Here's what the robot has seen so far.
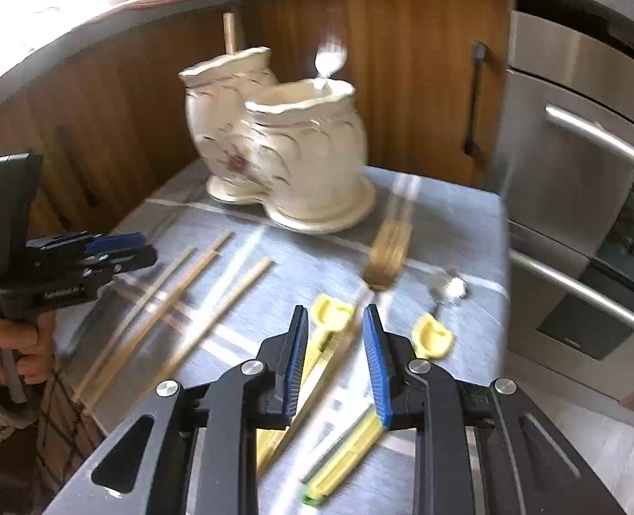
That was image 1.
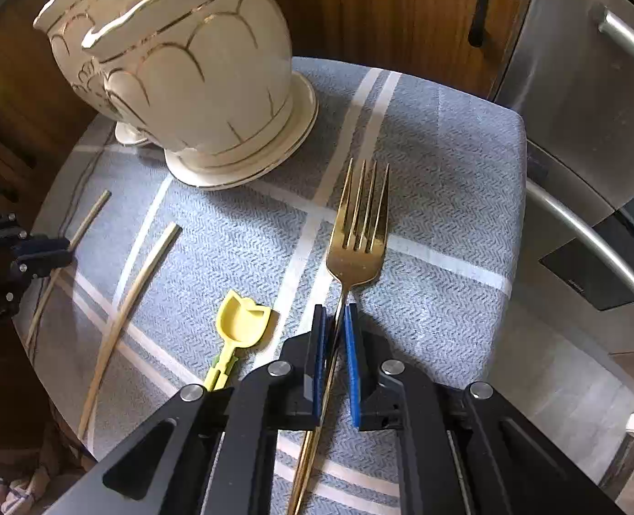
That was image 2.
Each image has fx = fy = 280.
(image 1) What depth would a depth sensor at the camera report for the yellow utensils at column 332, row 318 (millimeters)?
185mm.
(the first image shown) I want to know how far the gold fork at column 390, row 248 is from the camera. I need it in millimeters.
222mm.
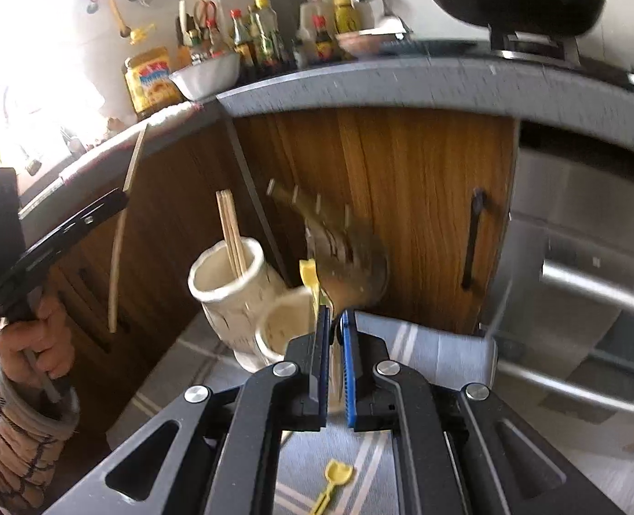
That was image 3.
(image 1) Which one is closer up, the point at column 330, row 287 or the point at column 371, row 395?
The point at column 371, row 395.
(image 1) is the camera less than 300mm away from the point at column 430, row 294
Yes.
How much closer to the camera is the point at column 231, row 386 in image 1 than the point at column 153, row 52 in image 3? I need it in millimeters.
503mm.
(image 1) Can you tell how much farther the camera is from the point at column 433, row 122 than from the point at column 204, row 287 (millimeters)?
103mm.
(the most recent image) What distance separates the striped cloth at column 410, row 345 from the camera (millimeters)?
311mm.
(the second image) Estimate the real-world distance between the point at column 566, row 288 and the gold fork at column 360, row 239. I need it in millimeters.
490mm.
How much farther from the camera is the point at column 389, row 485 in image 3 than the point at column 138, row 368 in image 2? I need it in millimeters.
61mm.
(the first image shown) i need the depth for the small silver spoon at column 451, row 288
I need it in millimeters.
184mm.
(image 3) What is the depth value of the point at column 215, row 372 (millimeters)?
343mm.
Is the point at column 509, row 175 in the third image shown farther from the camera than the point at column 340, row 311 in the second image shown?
Yes.
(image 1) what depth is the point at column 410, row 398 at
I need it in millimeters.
61mm.
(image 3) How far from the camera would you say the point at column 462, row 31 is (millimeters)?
498mm.
